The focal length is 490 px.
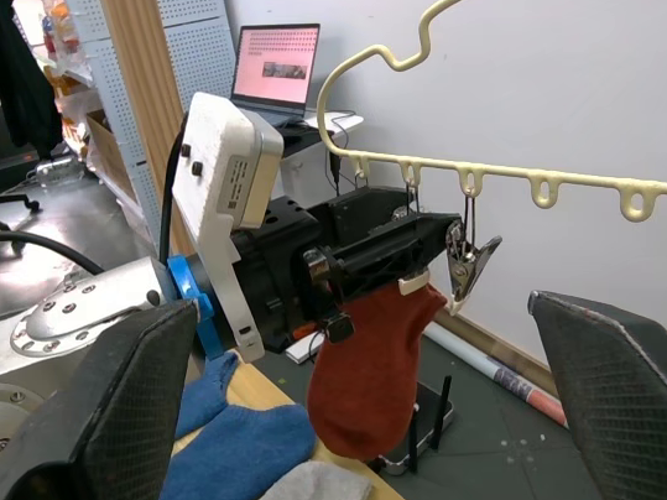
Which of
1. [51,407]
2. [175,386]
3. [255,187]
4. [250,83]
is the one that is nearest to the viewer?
[51,407]

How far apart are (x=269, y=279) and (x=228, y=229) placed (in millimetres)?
31

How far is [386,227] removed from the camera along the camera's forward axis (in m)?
0.222

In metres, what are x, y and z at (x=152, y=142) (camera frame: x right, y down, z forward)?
(-0.177, -0.105, 0.471)

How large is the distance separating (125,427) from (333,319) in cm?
15.2

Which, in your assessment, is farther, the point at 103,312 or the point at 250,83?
the point at 250,83

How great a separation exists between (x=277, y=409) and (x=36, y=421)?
1.307ft

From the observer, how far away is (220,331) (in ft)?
0.669

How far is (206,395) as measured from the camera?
45.3 cm

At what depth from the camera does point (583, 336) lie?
8.7 cm

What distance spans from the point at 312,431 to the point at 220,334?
249 millimetres

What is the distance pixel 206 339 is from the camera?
0.666 feet

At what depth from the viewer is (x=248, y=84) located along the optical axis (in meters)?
1.475

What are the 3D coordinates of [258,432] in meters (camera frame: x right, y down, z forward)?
(-0.067, 0.161, 0.424)

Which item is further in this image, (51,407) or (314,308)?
(314,308)

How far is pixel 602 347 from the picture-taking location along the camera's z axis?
0.081m

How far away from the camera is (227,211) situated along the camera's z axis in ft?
0.592

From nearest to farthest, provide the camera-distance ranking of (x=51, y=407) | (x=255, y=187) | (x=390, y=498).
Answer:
(x=51, y=407), (x=255, y=187), (x=390, y=498)

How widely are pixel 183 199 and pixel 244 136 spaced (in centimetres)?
4.5

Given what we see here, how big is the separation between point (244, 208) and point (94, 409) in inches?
4.99

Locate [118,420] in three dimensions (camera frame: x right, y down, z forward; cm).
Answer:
(-3.0, 2.4, 6.6)

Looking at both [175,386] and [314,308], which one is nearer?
[175,386]

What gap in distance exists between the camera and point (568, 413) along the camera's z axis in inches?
3.65
